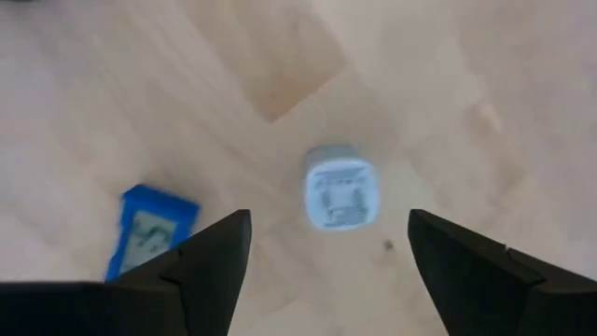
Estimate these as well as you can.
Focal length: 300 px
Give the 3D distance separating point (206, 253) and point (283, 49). 4.2 inches
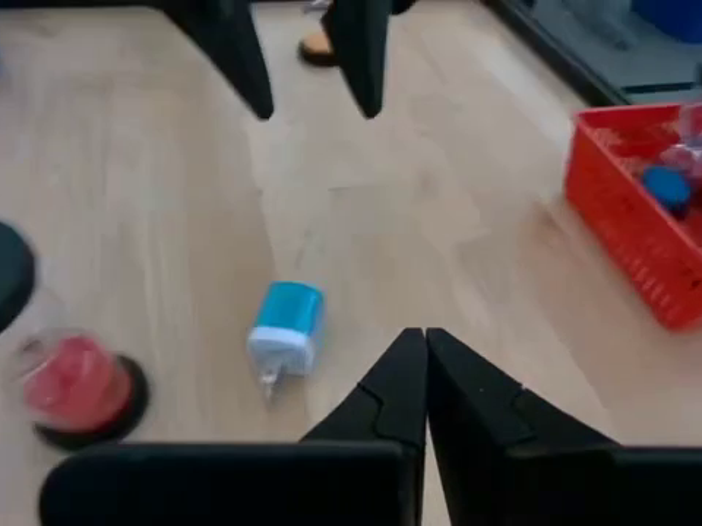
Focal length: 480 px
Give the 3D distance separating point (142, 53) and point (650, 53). 108.1 inches
